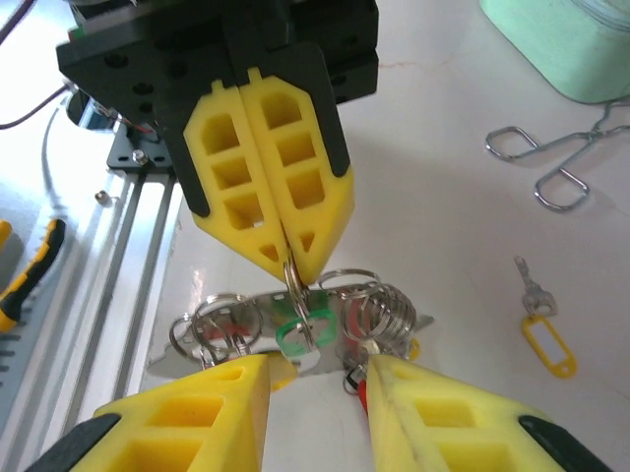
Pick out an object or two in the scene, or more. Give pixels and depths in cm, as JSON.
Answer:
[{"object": "forceps", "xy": [581, 149], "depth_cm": 37.3}, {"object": "loose key", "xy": [544, 338], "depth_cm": 28.8}]

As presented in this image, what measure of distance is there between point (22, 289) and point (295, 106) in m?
0.296

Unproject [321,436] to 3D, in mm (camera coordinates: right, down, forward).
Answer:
(6, 136, 260)

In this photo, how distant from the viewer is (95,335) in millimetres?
296

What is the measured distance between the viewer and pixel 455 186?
1.174 feet

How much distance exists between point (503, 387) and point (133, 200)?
343 millimetres

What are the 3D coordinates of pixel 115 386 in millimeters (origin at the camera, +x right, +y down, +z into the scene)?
(-143, 109, 278)

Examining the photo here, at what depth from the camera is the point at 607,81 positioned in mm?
380

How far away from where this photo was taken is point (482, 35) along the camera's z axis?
1.523ft

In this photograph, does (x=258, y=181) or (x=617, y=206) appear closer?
(x=258, y=181)

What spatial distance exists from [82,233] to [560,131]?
469mm

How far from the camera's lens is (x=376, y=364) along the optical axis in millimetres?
84

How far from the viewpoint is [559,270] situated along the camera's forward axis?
1.037 feet

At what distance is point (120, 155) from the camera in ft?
1.218

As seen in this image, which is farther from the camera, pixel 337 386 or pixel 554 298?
pixel 554 298

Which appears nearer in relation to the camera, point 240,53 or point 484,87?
point 240,53

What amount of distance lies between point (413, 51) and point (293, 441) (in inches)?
16.71

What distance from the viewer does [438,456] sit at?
0.178ft
